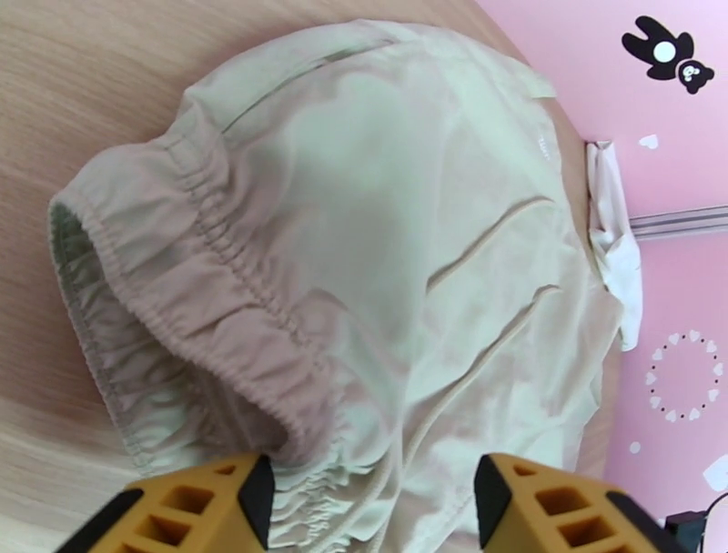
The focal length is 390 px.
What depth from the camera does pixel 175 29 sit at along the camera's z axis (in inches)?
4.63

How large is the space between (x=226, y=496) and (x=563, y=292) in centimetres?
30.4

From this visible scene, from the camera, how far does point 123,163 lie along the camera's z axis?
8.7 cm

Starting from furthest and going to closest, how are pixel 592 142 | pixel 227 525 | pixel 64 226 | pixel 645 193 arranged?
pixel 645 193 → pixel 592 142 → pixel 64 226 → pixel 227 525

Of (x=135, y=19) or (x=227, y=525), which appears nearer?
(x=227, y=525)

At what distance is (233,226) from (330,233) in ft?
0.121

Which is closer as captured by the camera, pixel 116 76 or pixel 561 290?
pixel 116 76

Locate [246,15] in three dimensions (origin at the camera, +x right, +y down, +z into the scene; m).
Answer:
(-0.059, -0.129, 0.140)

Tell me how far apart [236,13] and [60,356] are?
16.3cm

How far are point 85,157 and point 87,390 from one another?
8.0cm

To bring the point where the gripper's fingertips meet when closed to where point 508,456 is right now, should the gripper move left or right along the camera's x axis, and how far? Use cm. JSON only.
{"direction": "right", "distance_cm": 3.3}

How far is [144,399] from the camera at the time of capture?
0.337ft

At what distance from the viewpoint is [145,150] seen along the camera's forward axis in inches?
3.81

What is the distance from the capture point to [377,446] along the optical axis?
0.133 meters

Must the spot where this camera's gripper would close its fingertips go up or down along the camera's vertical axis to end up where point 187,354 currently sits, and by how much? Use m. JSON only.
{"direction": "up", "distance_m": 0.031}

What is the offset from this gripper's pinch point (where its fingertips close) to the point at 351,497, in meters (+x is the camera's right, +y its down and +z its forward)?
(-0.009, 0.035, 0.041)

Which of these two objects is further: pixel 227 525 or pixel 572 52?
pixel 572 52

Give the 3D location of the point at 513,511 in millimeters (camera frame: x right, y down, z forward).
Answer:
(30, 47, 64)

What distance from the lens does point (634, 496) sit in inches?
18.44

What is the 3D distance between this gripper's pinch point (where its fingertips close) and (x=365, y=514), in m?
0.069

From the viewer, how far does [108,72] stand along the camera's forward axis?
101mm

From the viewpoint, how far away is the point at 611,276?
435mm

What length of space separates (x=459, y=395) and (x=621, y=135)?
0.475 metres

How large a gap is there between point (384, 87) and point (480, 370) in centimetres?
16.2

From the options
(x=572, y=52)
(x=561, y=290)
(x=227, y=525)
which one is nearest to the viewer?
(x=227, y=525)

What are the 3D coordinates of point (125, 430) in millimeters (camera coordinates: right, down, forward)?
(-79, 48, 97)

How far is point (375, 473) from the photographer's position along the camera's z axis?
13.5cm
